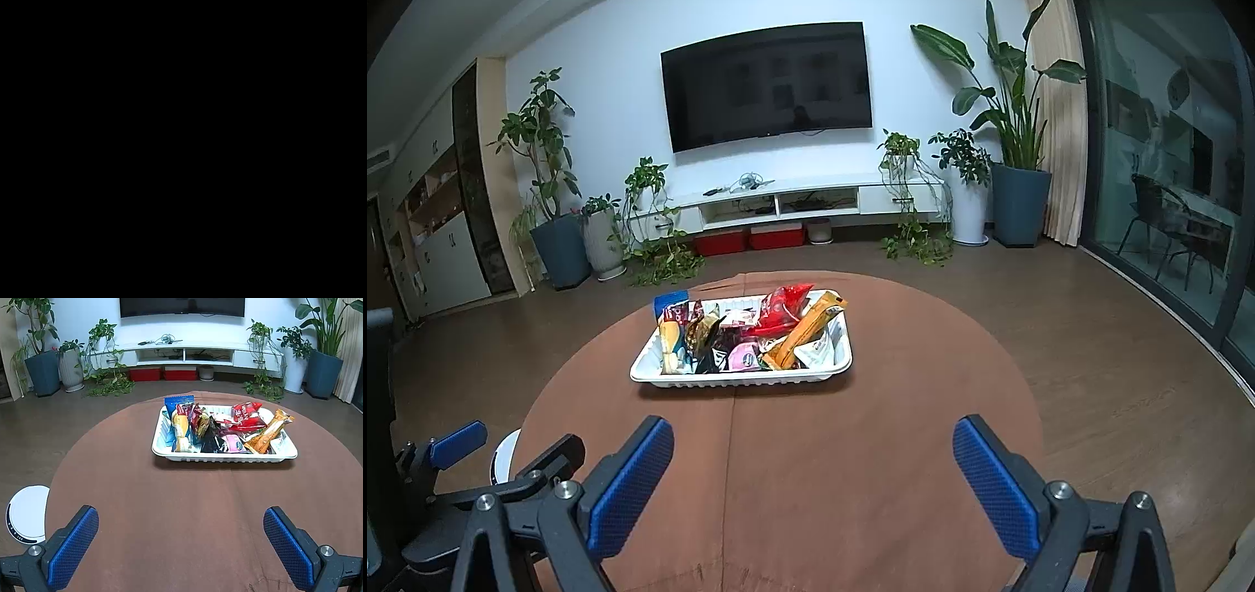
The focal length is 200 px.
From this vantage point, how far off is the low white cabinet @ (187, 354)?
(A) 218 cm
(B) 127 cm
(C) 43 cm
(D) 74 cm

(A) 218 cm

How far away does the red bag @ (247, 415) sit from the point where this was shot?
(A) 71 cm
(B) 41 cm
(C) 24 cm

(B) 41 cm

I'd like to know which is nearer the camera: the yellow packet @ (181, 430) or the brown cloth @ (203, 534).
(A) the yellow packet
(B) the brown cloth

(B) the brown cloth

The orange bar @ (271, 432) and the brown cloth @ (203, 534): distance?
(A) 24 cm
(B) 171 cm
(C) 46 cm
(D) 89 cm

(A) 24 cm

How far back from the lens is the white plastic tray @ (219, 458)?
(A) 229 cm
(B) 34 cm
(C) 65 cm
(D) 122 cm

(B) 34 cm

15 cm — is the orange bar @ (271, 432) closer than that to the camera?
(A) Yes
(B) No

(B) No

Tell me the distance from the viewpoint to point (197, 430).
(A) 38 cm
(B) 77 cm
(C) 19 cm

(A) 38 cm

how about point (149, 514), is it farther than 10 cm from the camera
(A) No
(B) Yes

(B) Yes

